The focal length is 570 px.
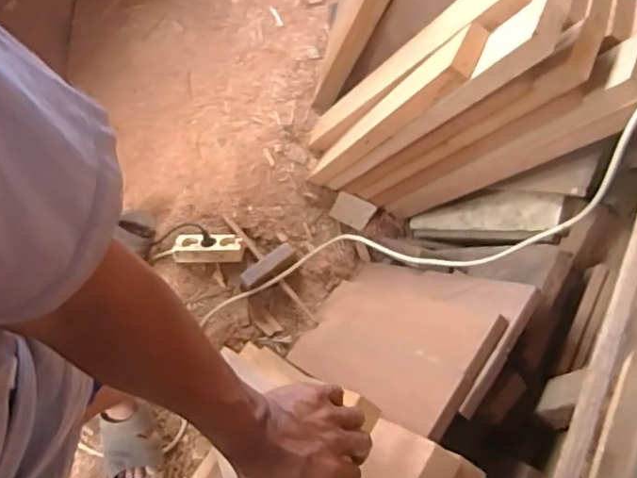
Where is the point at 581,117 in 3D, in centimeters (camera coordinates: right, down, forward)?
(38.8, -17.9, 80.5)

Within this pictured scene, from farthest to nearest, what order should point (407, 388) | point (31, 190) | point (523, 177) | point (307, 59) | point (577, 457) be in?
point (307, 59) → point (523, 177) → point (407, 388) → point (577, 457) → point (31, 190)

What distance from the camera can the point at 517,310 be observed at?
0.859m

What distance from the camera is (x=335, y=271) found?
4.542ft

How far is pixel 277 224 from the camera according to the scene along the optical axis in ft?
4.658

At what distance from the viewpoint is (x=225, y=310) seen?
135.0 cm

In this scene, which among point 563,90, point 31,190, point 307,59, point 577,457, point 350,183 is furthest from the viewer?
point 307,59

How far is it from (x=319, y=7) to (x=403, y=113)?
82.0cm

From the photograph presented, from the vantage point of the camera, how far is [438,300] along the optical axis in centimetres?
102.1

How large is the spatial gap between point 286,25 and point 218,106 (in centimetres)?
31.9

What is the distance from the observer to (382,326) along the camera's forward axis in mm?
1083

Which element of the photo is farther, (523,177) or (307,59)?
(307,59)

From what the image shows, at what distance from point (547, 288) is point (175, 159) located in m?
0.962

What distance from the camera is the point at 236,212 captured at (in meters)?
1.408

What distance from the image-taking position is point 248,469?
0.507 metres

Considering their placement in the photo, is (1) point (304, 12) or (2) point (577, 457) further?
(1) point (304, 12)

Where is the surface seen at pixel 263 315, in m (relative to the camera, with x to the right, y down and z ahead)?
(-0.123, 0.174, 1.348)

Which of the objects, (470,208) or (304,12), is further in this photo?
(304,12)

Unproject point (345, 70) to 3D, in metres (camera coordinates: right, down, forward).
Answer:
(0.067, -0.409, 1.365)

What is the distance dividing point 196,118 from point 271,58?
26.5 cm

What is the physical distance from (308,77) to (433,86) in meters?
0.730

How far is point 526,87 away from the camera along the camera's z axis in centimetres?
78.8

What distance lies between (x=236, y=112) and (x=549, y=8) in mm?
973
